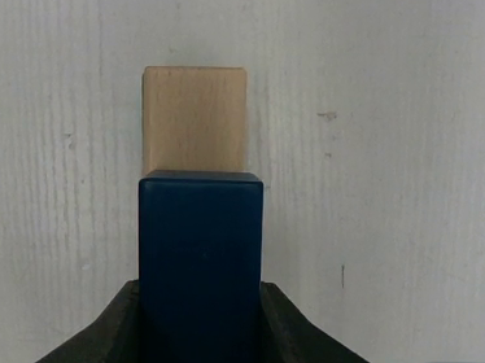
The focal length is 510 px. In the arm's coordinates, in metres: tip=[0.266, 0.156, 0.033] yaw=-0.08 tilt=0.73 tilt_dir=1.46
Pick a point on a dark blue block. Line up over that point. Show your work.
Dark blue block: at (200, 221)
Going straight down, the gripper lands at: (204, 280)
Gap right in the picture: about -0.002 m
Gap up in the picture: about 0.021 m
Picture right, in the arm's axes = (cos(yaw), sin(yaw)) = (cos(-0.08), sin(-0.08)) = (0.997, -0.080)
Picture up, in the arm's axes = (-sin(yaw), cos(yaw)) = (0.080, 0.997)
Move = gap right * picture right + gap up * picture up = -0.002 * (0.997, -0.080) + 0.021 * (0.080, 0.997) = (0.000, 0.021) m
Target = tip + move = (0.266, 0.156) + (0.000, 0.021) = (0.266, 0.177) m
Length of the move = sqrt(0.000^2 + 0.021^2) = 0.021 m
Lined up already (within 0.02 m)? 0.021 >= 0.02, so no
